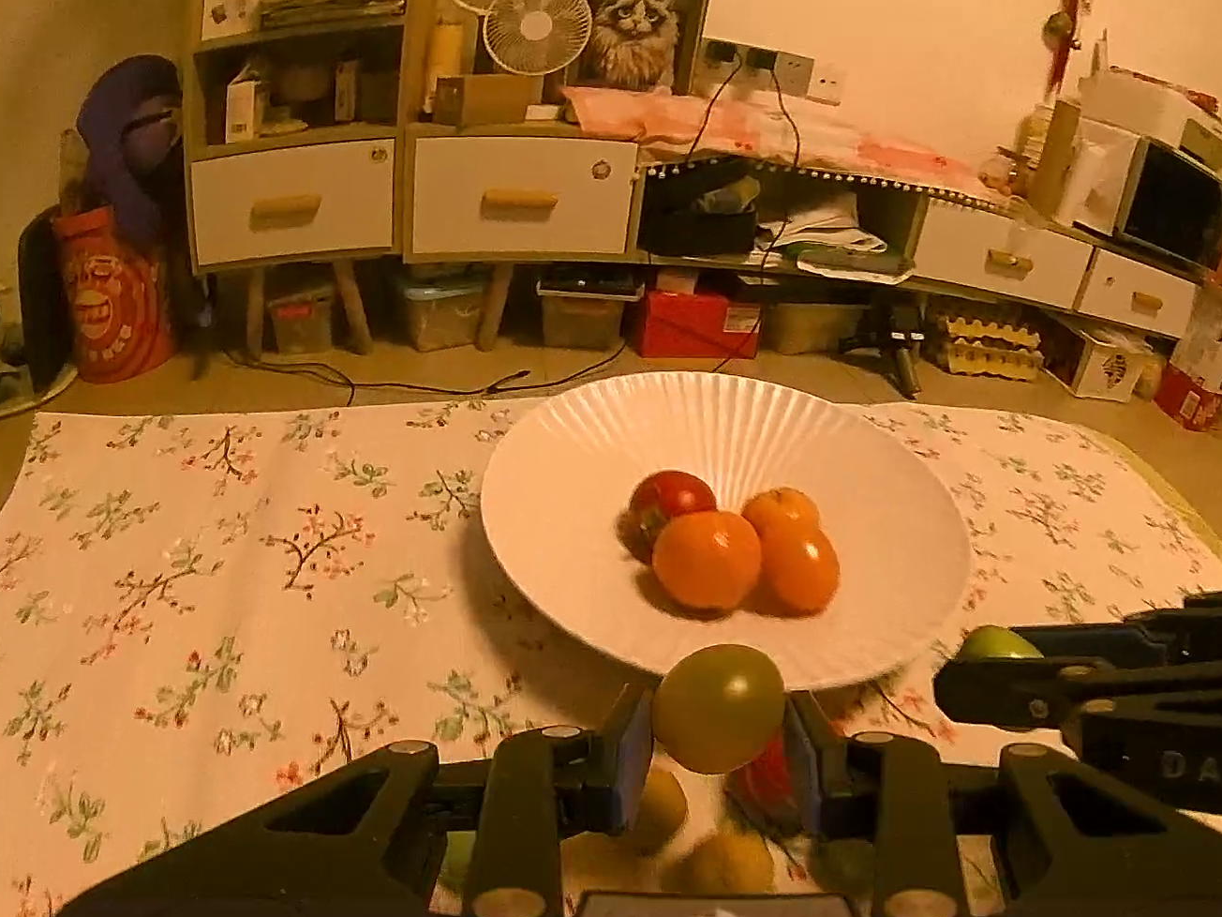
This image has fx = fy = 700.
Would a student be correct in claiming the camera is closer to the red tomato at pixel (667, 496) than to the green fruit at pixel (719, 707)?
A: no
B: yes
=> A
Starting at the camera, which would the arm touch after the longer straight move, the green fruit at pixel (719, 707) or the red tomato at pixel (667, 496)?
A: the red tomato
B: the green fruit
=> A
